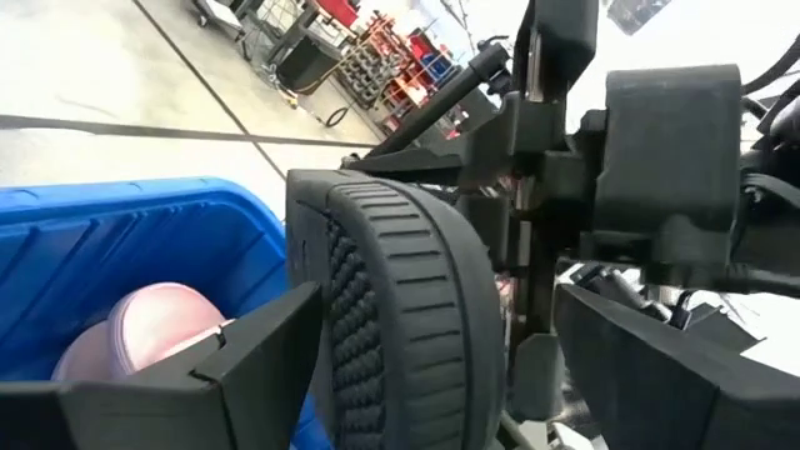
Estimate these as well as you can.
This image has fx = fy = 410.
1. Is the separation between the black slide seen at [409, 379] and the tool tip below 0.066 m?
Yep
